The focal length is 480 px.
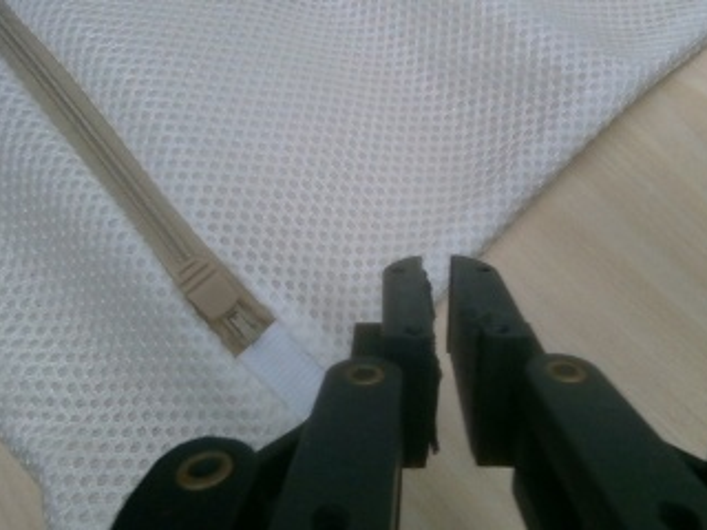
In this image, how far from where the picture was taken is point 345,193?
0.508 feet

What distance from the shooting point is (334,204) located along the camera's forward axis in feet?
0.504

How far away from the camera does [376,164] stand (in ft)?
0.517

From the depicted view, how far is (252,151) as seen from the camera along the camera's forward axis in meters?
0.163

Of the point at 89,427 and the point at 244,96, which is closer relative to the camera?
the point at 89,427

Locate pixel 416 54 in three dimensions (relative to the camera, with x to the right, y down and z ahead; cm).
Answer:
(2.3, -7.6, 17.0)

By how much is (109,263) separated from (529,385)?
5.11 inches

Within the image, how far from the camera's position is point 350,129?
16.3 centimetres

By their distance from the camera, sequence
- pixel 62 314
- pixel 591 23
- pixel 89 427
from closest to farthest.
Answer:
pixel 89 427, pixel 62 314, pixel 591 23

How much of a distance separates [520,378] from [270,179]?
0.369 ft

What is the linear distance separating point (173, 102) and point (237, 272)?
0.069 metres

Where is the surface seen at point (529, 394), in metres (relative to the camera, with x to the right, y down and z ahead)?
(0.024, 0.018, 0.064)

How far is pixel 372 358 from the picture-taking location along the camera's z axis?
72 millimetres

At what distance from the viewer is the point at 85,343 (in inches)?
5.21

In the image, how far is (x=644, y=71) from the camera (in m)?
0.153

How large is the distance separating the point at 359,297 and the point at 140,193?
0.080 meters

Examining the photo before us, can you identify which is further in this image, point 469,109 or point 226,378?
point 469,109

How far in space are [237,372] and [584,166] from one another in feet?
0.415

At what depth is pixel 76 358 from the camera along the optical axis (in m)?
0.129

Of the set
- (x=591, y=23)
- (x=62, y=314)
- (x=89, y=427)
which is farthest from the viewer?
(x=591, y=23)

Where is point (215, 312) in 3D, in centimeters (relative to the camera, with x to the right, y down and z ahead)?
(-3.9, 1.4, 14.1)

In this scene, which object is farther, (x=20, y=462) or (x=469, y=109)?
(x=469, y=109)

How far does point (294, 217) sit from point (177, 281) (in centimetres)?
3.9
